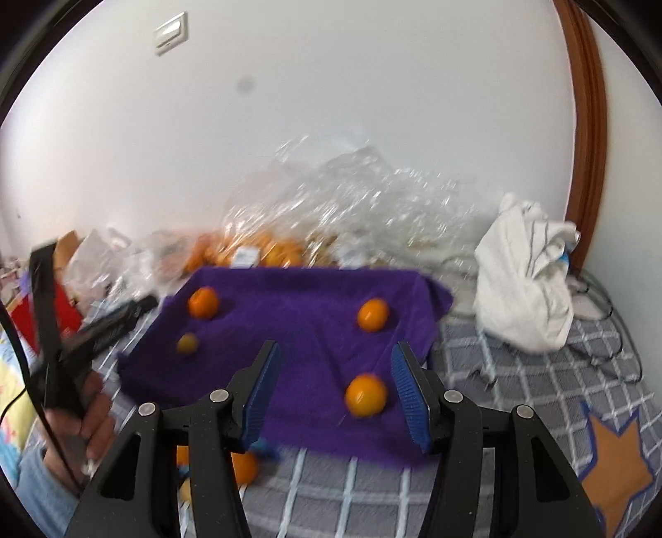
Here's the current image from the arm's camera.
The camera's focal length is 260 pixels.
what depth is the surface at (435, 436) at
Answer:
6.1 cm.
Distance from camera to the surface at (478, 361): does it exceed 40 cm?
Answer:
No.
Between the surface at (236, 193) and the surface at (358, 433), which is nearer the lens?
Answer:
The surface at (358, 433).
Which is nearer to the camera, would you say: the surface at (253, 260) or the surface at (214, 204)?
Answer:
The surface at (253, 260).
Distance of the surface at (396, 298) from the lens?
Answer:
29.9 cm.
